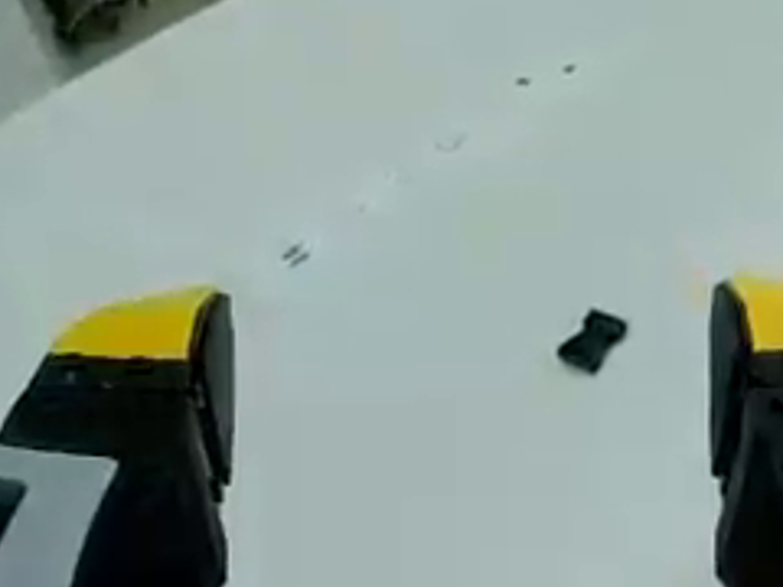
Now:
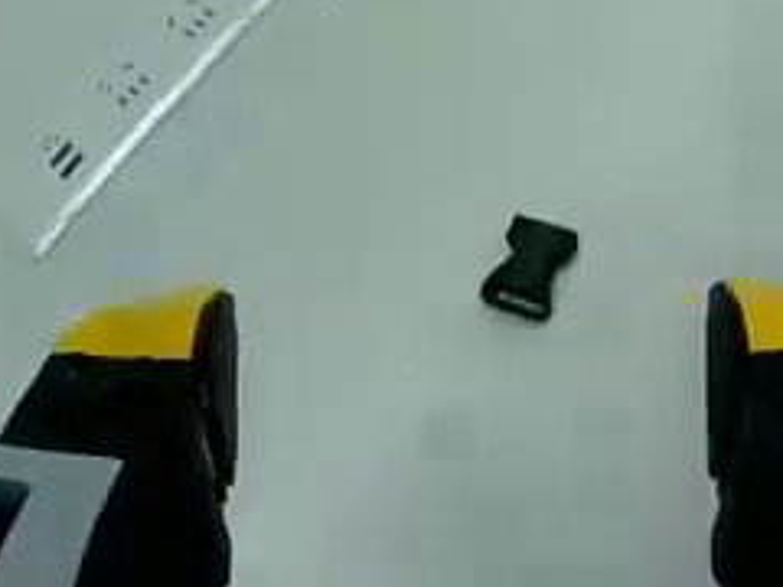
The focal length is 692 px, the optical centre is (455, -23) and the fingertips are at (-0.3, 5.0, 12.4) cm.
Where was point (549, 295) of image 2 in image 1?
[602, 361]
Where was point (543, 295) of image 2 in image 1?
[597, 360]
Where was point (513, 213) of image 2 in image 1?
[588, 308]
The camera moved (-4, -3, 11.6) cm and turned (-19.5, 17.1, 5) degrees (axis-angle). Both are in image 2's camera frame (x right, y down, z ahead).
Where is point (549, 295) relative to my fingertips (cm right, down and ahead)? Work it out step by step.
In image 1: (602, 361)
Lens distortion: too large to triangulate
Depth by eye ≈ 17.8 cm
Right of the camera ≈ 2.6 cm
Down from the camera ≈ 8.9 cm
From the fingertips = (right, down, depth) − fingertips = (2.6, 8.9, 17.8) − (-0.3, 5.0, 12.4) = (2.9, 3.9, 5.4) cm
Is that point where the fingertips would close? no
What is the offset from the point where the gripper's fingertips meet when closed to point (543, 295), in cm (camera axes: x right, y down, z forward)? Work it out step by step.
In image 1: (597, 360)
Lens distortion: too large to triangulate
Depth by eye ≈ 17.7 cm
Right of the camera ≈ 2.4 cm
Down from the camera ≈ 8.8 cm
From the fingertips = (right, down, depth) − fingertips = (2.4, 8.8, 17.7) − (-0.3, 5.0, 12.4) = (2.7, 3.8, 5.3) cm
Is that point where the fingertips would close? no
